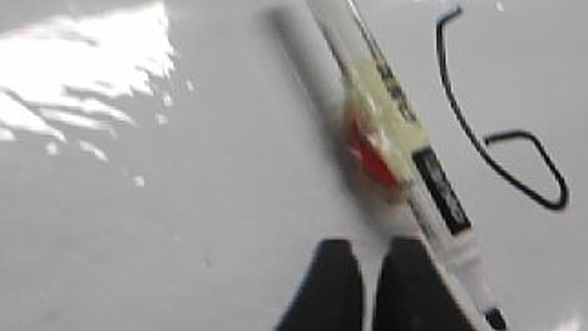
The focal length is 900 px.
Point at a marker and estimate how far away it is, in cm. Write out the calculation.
Pixel: (382, 125)
Endpoints: (359, 157), (421, 124)
Size in pixels = sqrt((421 - 359)**2 + (157 - 124)**2) = 70 px
Actual size ~ 2.3 cm
Distance = focal length * actual size / size in pixels = 900 * 2.3 / 70 = 29.6 cm
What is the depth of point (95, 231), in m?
0.246
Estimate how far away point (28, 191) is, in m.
0.242
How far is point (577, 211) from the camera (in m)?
0.348
